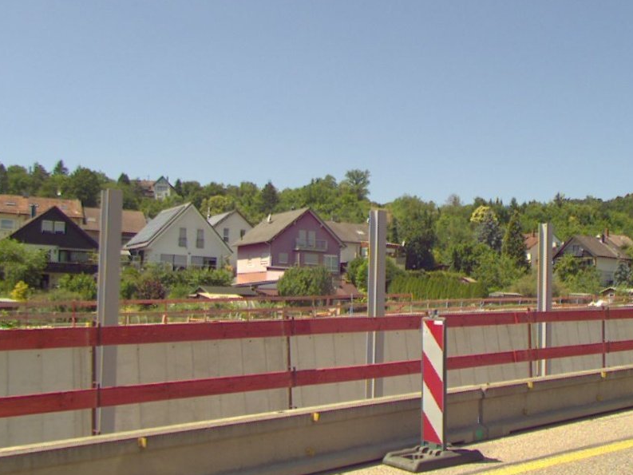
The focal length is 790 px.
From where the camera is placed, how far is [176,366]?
3495 cm

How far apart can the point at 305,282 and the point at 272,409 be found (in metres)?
27.4

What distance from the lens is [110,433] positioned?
106 ft

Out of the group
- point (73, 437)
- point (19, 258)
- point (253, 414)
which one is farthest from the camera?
point (19, 258)

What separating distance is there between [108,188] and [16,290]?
180 ft

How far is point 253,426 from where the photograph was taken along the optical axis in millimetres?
36454

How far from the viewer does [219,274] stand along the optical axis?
7786 cm

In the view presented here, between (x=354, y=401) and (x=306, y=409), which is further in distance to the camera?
(x=306, y=409)

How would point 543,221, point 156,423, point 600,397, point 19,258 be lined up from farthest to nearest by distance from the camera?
point 19,258
point 156,423
point 543,221
point 600,397

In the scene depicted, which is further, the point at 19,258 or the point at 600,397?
the point at 19,258

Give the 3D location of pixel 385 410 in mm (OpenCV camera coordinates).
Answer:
(3696, 8842, 41462)

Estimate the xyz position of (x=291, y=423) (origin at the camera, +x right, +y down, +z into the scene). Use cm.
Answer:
(-118, 859, 3769)

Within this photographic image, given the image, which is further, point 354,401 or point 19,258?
point 19,258

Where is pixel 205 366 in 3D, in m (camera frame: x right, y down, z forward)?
(-4.98, 5.63, 35.78)

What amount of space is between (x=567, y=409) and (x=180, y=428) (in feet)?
91.6

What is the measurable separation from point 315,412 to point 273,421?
2579 mm

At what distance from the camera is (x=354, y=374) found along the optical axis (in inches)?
318

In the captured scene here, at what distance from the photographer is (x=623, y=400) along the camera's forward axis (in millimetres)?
9331

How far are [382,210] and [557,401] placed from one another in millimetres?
6219

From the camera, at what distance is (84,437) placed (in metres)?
31.8

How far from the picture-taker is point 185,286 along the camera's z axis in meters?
71.0

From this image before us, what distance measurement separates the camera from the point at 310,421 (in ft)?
126

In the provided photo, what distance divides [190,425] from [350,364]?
28.0 metres
